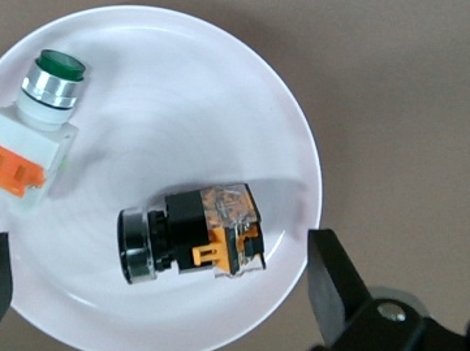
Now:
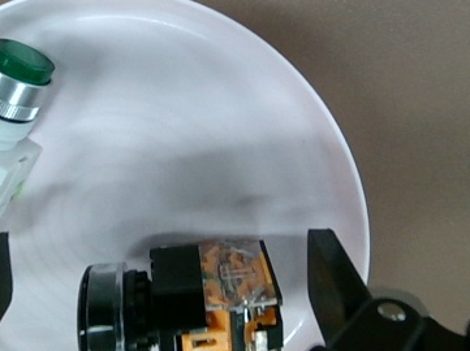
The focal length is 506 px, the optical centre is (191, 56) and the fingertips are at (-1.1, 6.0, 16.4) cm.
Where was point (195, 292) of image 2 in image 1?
[199, 218]
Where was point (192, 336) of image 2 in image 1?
[199, 248]
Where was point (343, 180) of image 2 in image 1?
[300, 138]
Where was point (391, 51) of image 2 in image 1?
[329, 38]
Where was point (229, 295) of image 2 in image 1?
[224, 219]
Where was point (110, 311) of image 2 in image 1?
[140, 238]
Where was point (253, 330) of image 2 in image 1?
[242, 242]
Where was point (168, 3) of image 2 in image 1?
[165, 15]
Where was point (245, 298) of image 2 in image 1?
[235, 219]
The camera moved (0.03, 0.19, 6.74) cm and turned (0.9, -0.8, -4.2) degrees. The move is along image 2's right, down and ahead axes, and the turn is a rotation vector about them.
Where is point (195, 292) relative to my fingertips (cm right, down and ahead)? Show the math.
Same point in image 1: (199, 218)
Lens distortion: small
Corrected for the turn = (199, 218) rotated by (-0.9, 0.8, 4.2) degrees = (194, 227)
Disparity in y = 227 - 292 = -65 px
Pixels from centre = 227 - 56 = 171 px
Depth = (focal length * move down - pixels from centre * move ahead) / disparity = (506 * 0.19 - 171 * 6.74) / (-65) = (96.14 - 1152.54) / (-65) = -1056.4 / (-65) = 16.3 cm
Right of the camera = (x - centre x) * depth / focal length = (195 - 191) * 16.3 / 506 = 0.1 cm
Down from the camera = (y - centre y) * depth / focal length = (292 - 56) * 16.3 / 506 = 7.6 cm
From the fingertips = (right, down, depth) - fingertips = (0.1, 7.6, 16.3) - (-1.1, 6.0, 16.4) = (1.2, 1.6, -0.1) cm
Is that point where the fingertips would close? maybe
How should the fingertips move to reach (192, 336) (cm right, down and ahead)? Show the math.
Same point in image 1: (199, 248)
Lens distortion: small
Corrected for the turn = (199, 248) rotated by (-0.9, 0.8, 4.2) degrees = (192, 257)
Disparity in y = 257 - 336 = -79 px
Pixels from centre = 257 - 56 = 201 px
Depth = (focal length * move down - pixels from centre * move ahead) / disparity = (506 * 0.19 - 201 * 6.74) / (-79) = (96.14 - 1354.74) / (-79) = -1258.6 / (-79) = 15.9 cm
Right of the camera = (x - centre x) * depth / focal length = (192 - 191) * 15.9 / 506 = 0.0 cm
Down from the camera = (y - centre y) * depth / focal length = (336 - 56) * 15.9 / 506 = 8.8 cm
From the fingertips = (right, down, depth) - fingertips = (0.0, 8.8, 15.9) - (-1.1, 6.0, 16.4) = (1.1, 2.8, -0.5) cm
Is that point where the fingertips would close? no
